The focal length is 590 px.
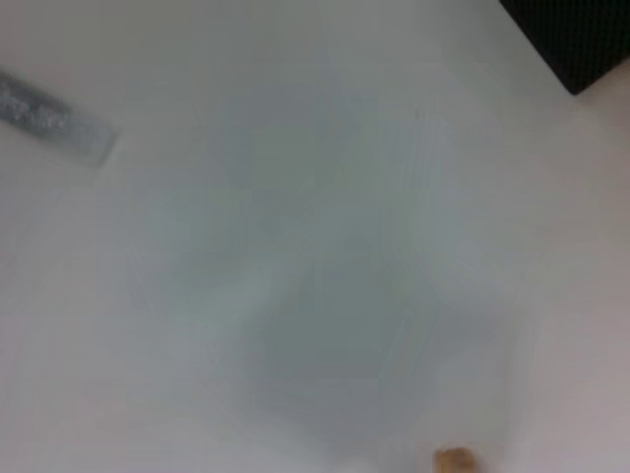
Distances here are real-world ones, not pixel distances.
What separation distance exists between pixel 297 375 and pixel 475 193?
0.279 feet

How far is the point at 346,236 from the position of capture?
20.0 centimetres

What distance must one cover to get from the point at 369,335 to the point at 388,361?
0.010m

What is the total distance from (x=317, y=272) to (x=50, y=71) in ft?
0.371

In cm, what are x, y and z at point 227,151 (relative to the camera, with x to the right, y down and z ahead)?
(-3.2, -2.9, 20.2)

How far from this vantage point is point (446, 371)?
197 mm

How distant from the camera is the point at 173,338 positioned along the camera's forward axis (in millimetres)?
198

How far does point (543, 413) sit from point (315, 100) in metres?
0.128

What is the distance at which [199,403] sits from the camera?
0.196 m

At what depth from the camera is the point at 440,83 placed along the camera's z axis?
8.02 inches

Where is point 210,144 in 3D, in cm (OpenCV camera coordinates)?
(-3.8, -3.2, 20.2)

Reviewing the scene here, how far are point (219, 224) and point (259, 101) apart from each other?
0.044 meters

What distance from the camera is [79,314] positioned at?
0.198 meters

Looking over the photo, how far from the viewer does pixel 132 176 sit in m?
0.202

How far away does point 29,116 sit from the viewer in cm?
19.7

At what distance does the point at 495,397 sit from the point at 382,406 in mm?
37

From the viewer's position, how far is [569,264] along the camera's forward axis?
0.199m

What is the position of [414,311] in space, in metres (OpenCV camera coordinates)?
(0.031, 0.024, 0.198)
